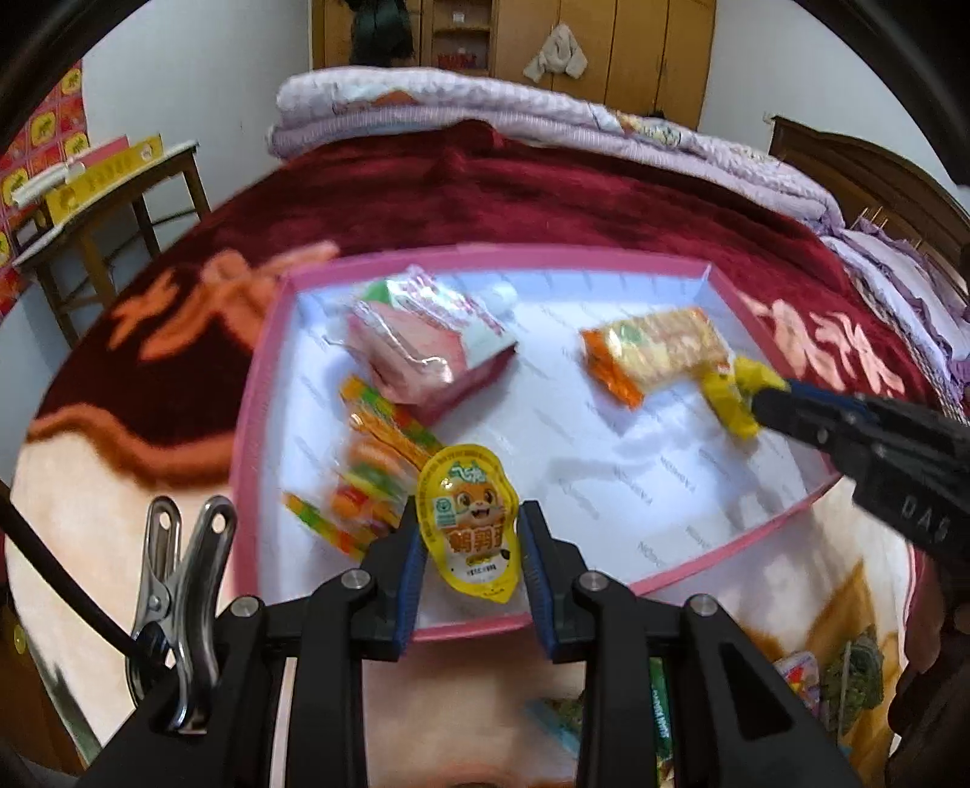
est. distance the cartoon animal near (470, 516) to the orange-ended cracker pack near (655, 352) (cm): 12
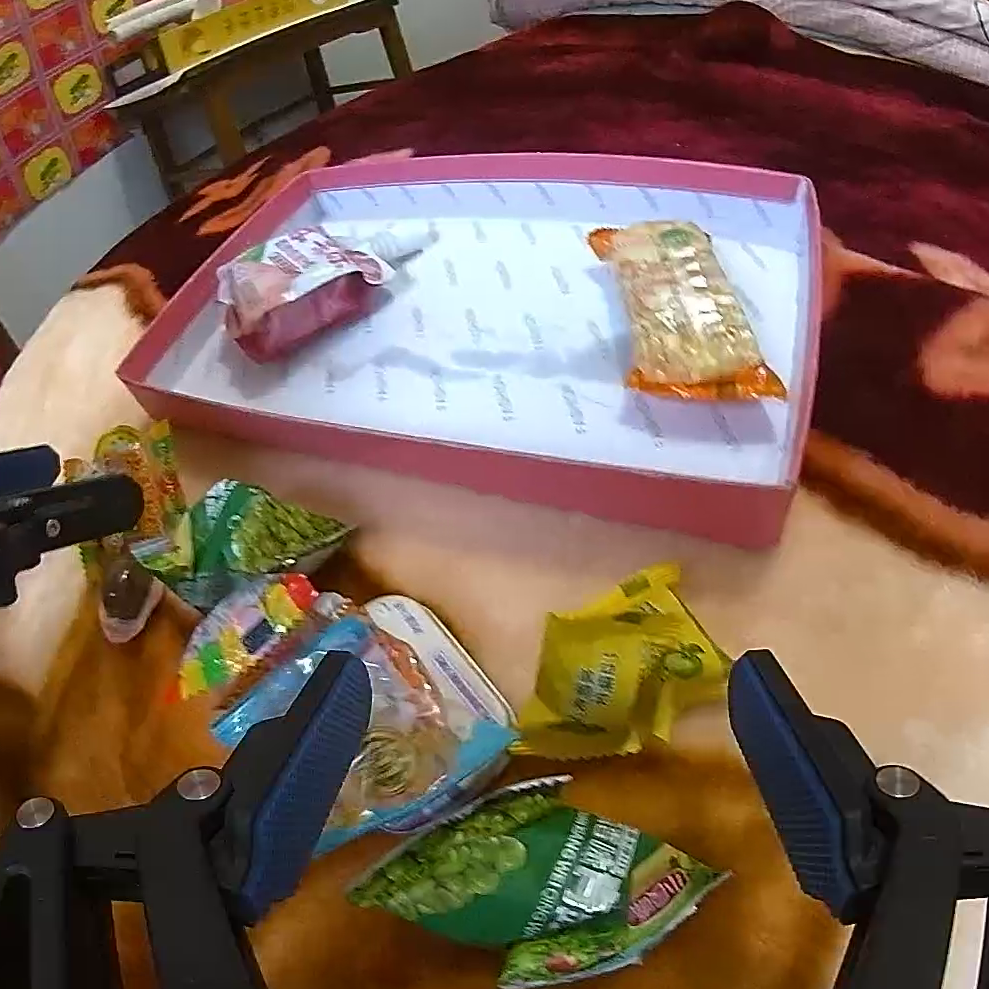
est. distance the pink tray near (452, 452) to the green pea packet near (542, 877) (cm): 12
